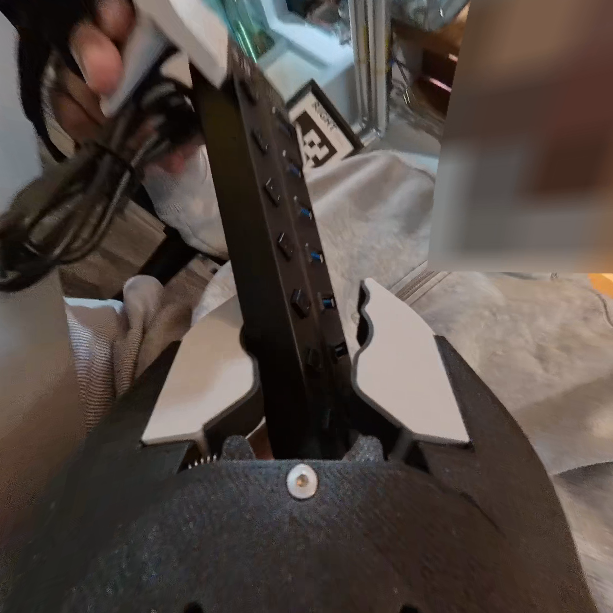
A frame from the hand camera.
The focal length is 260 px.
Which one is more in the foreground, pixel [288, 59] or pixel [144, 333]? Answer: It's pixel [144, 333].
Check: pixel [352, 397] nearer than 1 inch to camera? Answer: no
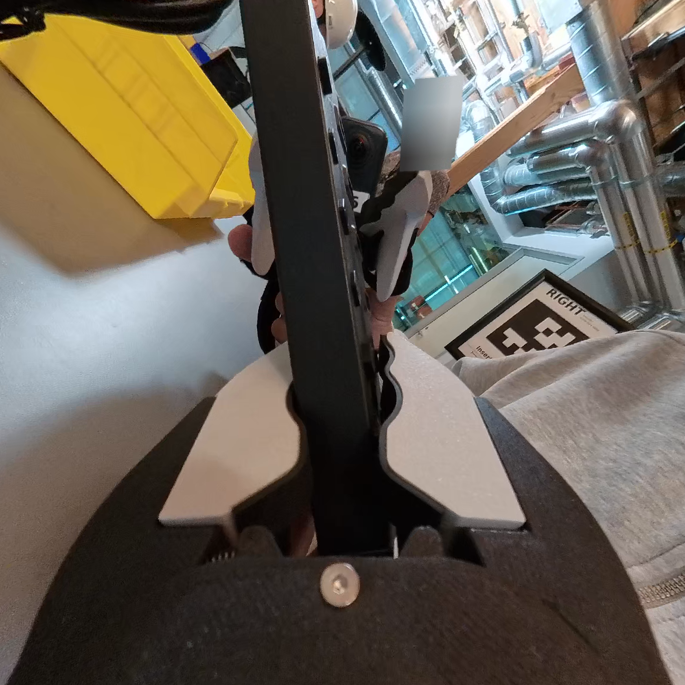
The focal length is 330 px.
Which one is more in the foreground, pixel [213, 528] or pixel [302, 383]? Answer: It's pixel [213, 528].
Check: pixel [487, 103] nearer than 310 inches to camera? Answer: yes
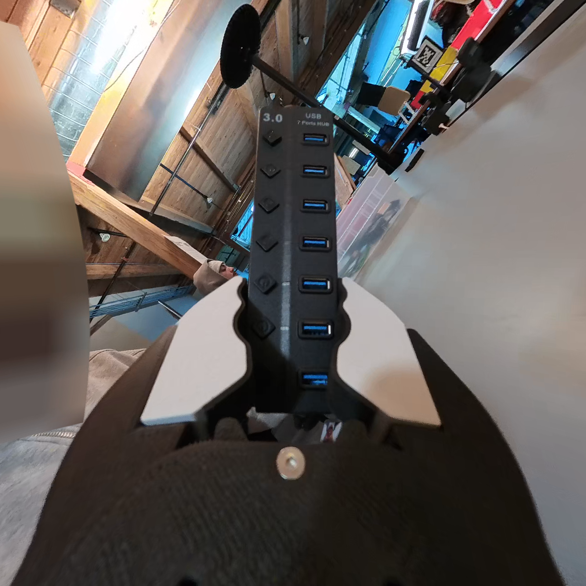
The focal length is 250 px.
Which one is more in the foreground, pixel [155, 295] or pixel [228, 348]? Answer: It's pixel [228, 348].
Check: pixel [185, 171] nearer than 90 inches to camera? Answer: no
